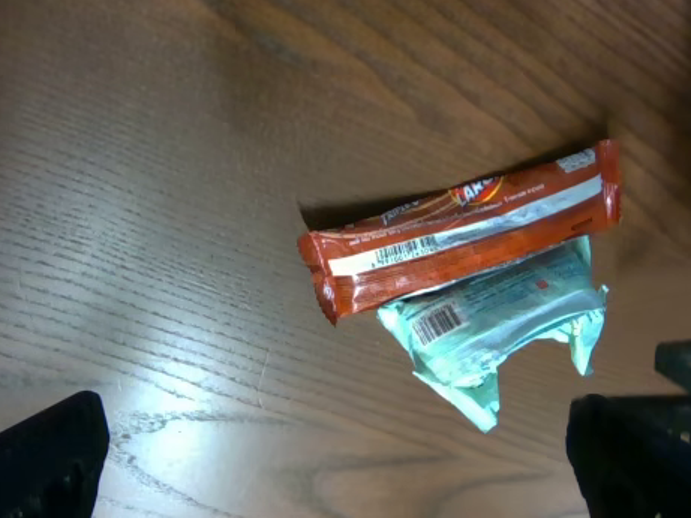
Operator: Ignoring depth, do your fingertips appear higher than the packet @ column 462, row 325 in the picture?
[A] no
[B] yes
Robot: A
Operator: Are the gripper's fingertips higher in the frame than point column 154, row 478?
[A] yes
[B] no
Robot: A
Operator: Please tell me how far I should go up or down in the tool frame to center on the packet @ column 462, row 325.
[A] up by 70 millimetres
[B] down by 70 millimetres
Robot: B
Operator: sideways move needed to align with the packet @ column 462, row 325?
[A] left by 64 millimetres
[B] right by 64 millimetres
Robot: B
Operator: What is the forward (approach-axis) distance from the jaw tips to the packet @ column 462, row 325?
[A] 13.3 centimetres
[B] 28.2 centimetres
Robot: A
